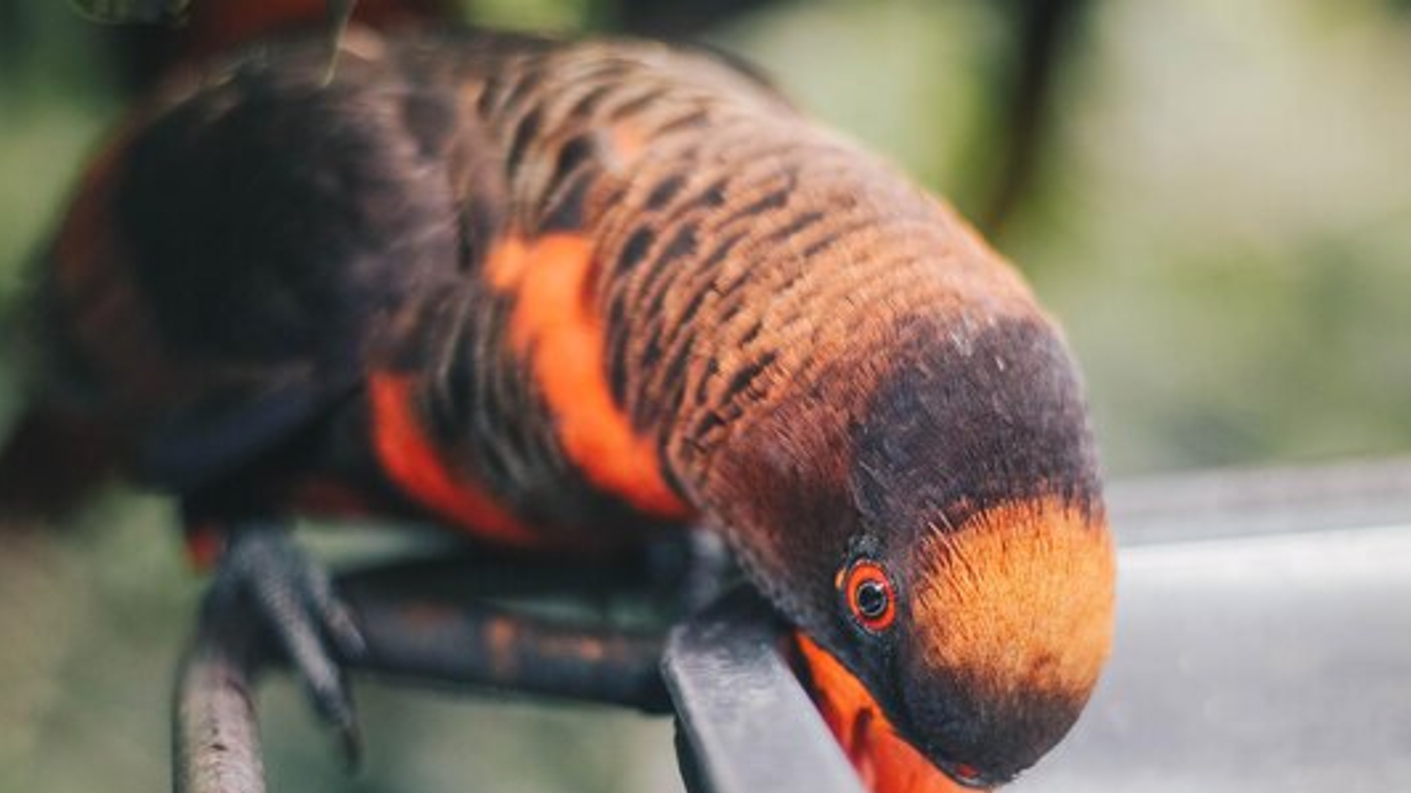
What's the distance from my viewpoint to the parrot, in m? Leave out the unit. 0.327
